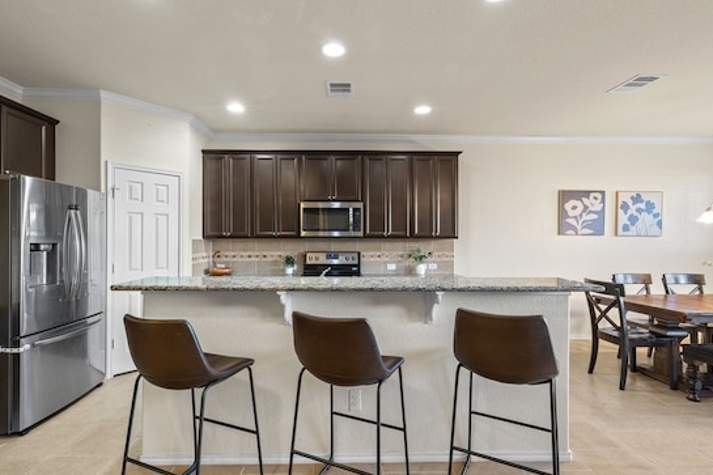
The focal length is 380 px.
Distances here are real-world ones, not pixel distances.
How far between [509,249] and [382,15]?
11.9 ft

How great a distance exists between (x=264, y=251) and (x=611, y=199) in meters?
4.53

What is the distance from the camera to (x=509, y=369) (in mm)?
1690

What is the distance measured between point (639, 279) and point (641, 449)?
2.51 metres

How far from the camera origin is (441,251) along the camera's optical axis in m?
5.03

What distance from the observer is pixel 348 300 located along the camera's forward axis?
2149mm

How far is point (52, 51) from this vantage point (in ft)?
8.87

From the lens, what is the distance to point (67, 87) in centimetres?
331

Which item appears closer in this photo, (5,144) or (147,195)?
(5,144)

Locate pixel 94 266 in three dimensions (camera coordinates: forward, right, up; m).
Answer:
(3.09, -2.15, -0.24)

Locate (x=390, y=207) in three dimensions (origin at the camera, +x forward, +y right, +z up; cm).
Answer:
(468, 41, 36)

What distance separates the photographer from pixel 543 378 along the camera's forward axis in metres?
1.67

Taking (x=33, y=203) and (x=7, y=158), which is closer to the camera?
(x=33, y=203)

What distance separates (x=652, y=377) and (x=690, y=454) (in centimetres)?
154

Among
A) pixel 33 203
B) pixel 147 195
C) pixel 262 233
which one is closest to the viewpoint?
pixel 33 203

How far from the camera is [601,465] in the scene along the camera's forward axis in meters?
2.17

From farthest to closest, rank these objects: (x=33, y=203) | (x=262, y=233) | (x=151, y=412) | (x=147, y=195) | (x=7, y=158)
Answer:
1. (x=262, y=233)
2. (x=147, y=195)
3. (x=7, y=158)
4. (x=33, y=203)
5. (x=151, y=412)

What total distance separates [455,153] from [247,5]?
3.11 m

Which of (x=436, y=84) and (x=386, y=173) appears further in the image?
(x=386, y=173)

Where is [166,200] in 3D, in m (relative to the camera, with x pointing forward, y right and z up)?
(3.93, -1.97, 0.38)

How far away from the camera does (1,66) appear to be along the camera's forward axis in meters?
2.92

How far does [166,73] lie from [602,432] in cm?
412

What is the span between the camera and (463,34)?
99.2 inches
